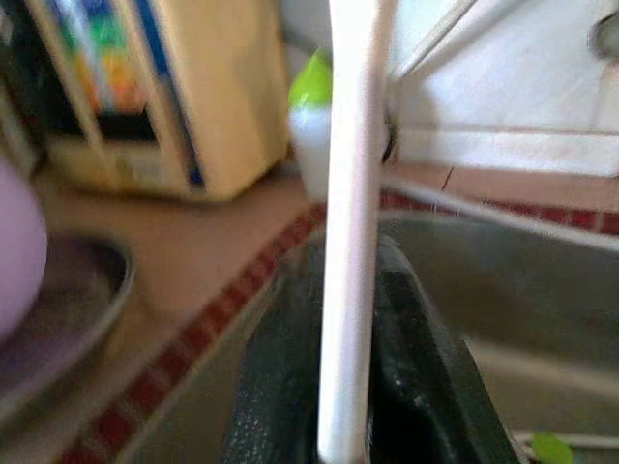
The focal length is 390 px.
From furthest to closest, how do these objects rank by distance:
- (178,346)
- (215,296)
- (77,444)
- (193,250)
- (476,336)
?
(476,336)
(193,250)
(215,296)
(178,346)
(77,444)

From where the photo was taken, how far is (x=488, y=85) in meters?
0.331

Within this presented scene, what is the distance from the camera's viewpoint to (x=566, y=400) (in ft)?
0.995

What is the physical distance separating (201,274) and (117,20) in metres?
0.182

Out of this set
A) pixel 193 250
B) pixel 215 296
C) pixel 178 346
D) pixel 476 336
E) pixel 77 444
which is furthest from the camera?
pixel 476 336

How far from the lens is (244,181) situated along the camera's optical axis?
333 mm

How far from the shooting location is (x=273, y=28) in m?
0.362

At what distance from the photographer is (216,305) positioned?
0.243 m

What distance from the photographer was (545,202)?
0.310m

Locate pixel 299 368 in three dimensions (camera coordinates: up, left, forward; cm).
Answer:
(-2.1, 0.1, 5.8)

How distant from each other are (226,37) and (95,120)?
0.130 metres

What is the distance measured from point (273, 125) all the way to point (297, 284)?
32.1 cm

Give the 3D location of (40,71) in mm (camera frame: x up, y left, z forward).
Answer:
(130, 223, 326)

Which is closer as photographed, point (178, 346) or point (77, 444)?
point (77, 444)

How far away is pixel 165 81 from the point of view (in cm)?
27.5

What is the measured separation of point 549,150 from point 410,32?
15.7cm

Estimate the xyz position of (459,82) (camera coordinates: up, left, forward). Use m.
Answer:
(0.126, -0.132, 0.339)

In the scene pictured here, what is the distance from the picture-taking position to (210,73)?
0.282 metres

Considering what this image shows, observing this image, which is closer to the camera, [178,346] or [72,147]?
[178,346]

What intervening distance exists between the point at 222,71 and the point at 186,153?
2.66 inches

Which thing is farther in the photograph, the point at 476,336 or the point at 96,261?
the point at 476,336

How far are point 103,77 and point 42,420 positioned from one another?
0.236 m

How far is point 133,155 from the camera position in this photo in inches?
12.66
